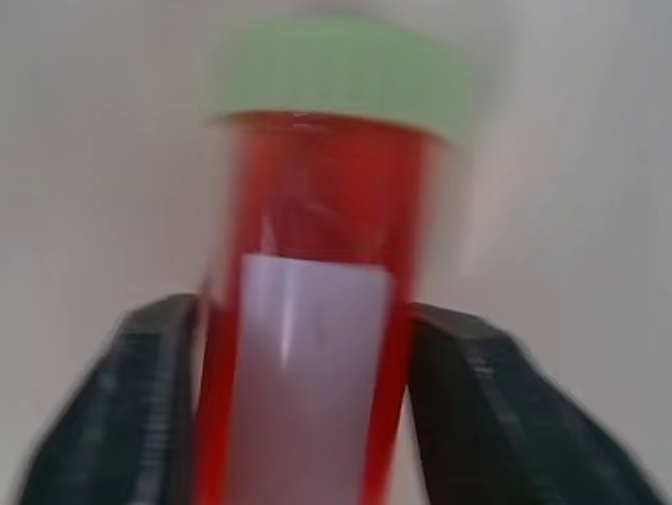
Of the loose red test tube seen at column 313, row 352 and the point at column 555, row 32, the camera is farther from the point at column 555, row 32.
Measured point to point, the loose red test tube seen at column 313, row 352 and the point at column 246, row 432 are 1.4 cm apart.
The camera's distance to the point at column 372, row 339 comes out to 9.0 cm.
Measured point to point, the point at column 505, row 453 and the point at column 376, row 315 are 2.6 cm apart.
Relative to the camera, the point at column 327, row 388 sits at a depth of 8.9 cm.
